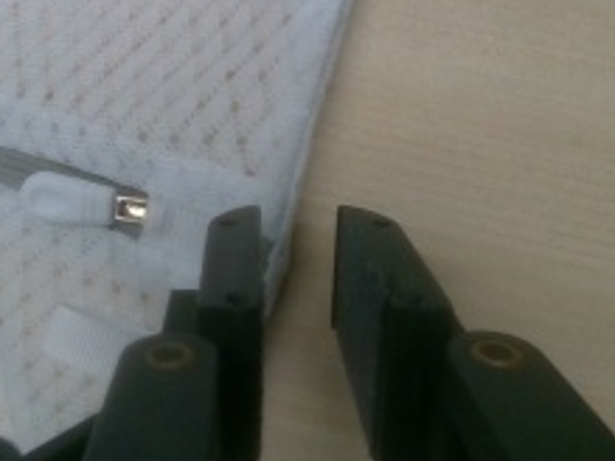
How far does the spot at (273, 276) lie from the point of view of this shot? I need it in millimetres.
124 millimetres

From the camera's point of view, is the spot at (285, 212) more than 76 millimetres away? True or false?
true

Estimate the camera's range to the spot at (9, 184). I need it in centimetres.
13.4 centimetres

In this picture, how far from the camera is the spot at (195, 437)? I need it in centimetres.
5.6 centimetres

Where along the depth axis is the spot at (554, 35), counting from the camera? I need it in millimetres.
131 millimetres

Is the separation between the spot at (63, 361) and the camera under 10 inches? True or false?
true

